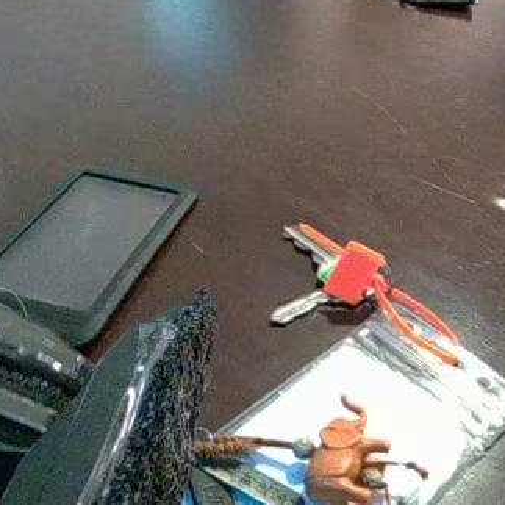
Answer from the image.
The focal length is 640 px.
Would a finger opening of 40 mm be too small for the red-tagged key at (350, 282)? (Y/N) N.
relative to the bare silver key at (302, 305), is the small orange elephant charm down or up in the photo Down.
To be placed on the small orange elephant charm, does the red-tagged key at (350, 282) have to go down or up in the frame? Down.
